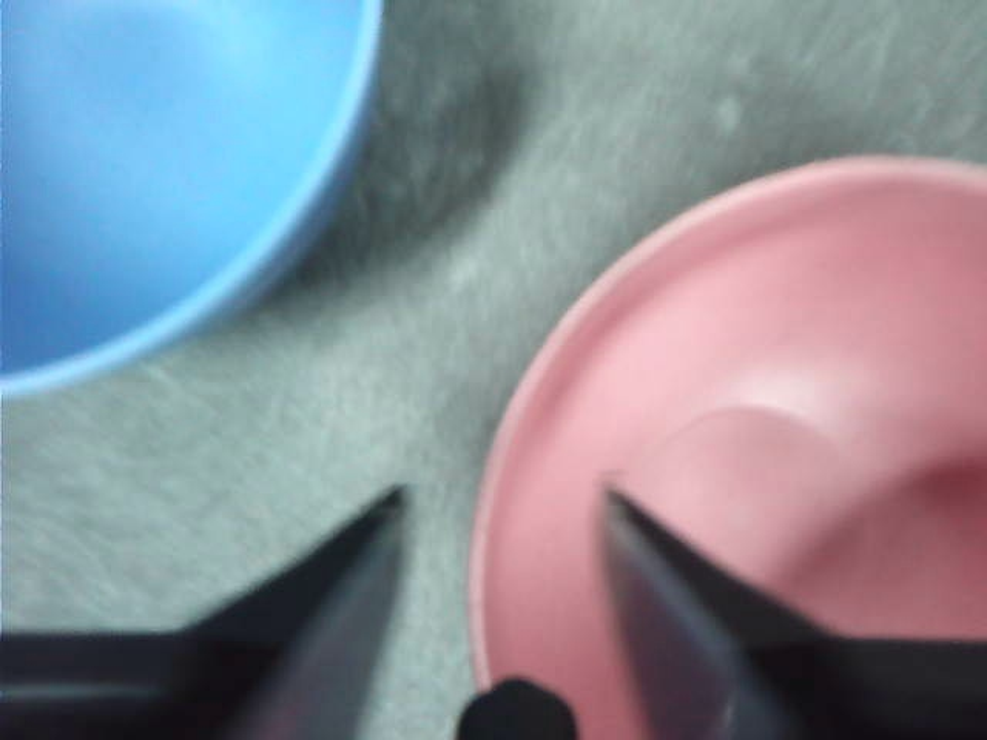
Operator: Estimate the vertical offset, in the end effector's frame, from the end-effector axis to the blue bowl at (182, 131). Roughly is fine. Write numbers in words.
Robot: Up six centimetres.
Operator: how far sideways is the blue bowl from the tool tip
Roughly is fine. Write numbers in words.
Robot: Left nine centimetres.
Operator: Range to the blue bowl? Roughly is fine. Write numbers in words.
Robot: Nineteen centimetres.
